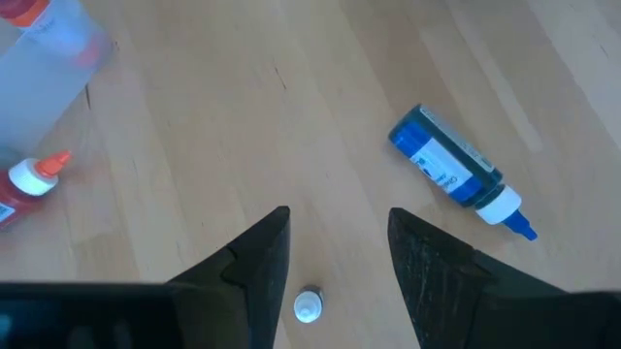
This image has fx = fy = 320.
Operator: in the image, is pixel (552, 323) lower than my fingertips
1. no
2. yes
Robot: 2. yes
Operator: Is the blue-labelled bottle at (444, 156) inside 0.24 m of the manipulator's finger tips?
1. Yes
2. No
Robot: 1. Yes
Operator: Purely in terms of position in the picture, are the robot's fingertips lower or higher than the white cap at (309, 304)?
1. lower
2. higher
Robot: 2. higher
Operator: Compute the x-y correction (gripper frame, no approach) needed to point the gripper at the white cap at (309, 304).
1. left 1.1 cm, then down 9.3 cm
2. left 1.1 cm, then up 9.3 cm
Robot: 1. left 1.1 cm, then down 9.3 cm
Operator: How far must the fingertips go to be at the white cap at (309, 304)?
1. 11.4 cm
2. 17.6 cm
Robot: 1. 11.4 cm
